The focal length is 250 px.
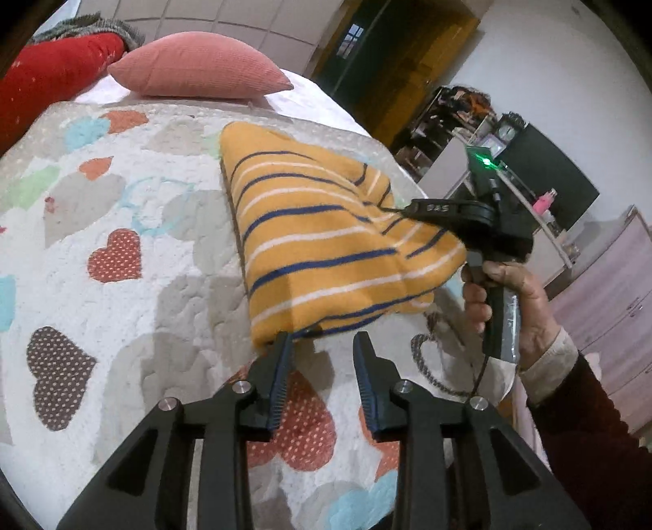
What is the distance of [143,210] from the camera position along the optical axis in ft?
0.634

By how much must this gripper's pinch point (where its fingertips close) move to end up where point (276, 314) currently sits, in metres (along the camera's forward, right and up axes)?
(0.013, -0.027, 0.011)

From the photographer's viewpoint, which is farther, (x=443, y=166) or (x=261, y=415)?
(x=443, y=166)

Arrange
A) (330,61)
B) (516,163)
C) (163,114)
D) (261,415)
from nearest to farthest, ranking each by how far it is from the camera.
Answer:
(261,415), (163,114), (516,163), (330,61)

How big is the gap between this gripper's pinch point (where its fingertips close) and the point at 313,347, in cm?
6.2

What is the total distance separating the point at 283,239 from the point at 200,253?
8.7cm

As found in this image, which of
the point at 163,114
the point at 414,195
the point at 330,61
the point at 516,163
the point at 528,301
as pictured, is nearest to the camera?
the point at 528,301

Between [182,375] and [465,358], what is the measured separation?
29.6cm

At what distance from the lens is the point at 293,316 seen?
0.141 m

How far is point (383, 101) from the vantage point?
2250 mm

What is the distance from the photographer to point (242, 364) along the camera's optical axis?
156 mm

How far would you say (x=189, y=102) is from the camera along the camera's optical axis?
36.3 cm

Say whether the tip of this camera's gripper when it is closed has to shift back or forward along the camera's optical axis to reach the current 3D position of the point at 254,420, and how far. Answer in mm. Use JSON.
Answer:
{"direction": "back", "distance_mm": 64}

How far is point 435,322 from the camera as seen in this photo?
0.270 metres

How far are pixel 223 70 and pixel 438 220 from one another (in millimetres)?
481

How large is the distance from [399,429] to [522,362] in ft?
0.741

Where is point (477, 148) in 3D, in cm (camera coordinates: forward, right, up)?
(19.2, 15.4, 12.4)

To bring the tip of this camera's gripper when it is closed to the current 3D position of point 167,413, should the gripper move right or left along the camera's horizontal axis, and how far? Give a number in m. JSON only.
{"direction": "left", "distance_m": 0.049}

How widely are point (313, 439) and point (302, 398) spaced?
0.031 m

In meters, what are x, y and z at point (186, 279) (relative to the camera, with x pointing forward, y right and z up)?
(0.176, -0.107, -0.005)

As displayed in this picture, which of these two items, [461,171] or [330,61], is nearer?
[461,171]

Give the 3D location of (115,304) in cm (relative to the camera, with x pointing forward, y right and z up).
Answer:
(13.6, -15.2, -2.3)

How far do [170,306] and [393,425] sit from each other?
0.164 meters

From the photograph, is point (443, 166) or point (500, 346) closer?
point (500, 346)

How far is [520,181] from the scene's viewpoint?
124.8 centimetres

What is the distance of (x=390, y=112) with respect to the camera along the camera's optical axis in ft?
7.182

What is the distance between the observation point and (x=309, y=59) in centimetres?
144.9
